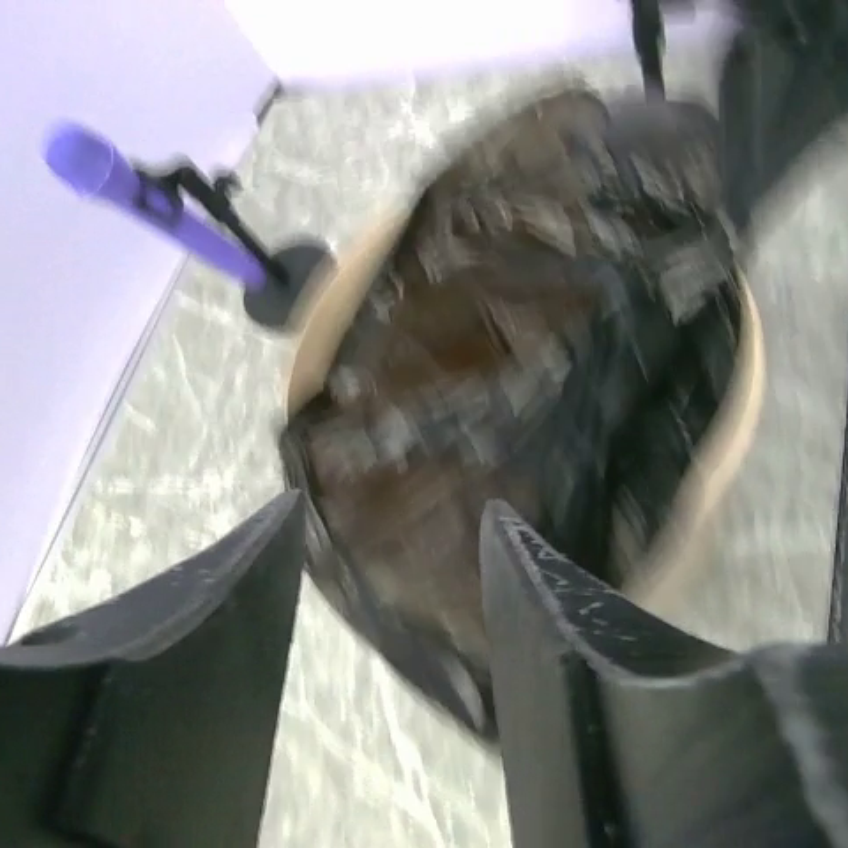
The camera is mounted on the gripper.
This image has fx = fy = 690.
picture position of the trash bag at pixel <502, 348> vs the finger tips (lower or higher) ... higher
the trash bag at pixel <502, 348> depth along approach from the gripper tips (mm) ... 150
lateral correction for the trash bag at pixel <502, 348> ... right
